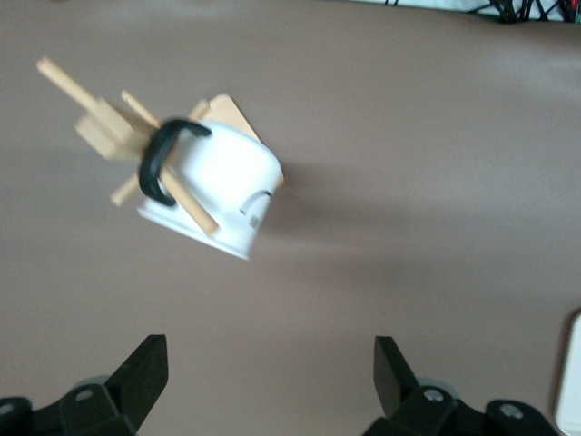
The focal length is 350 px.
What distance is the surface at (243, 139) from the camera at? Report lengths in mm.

It's roughly 273 millimeters from the lens.

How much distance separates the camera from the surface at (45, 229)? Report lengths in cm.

It's roughly 54.5 centimeters from the lens.

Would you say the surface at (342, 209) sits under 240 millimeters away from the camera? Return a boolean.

false

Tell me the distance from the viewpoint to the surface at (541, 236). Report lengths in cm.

56.4 centimeters, roughly.

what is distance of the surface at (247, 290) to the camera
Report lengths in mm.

It's 561 millimeters away.

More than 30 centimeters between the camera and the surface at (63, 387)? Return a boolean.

true

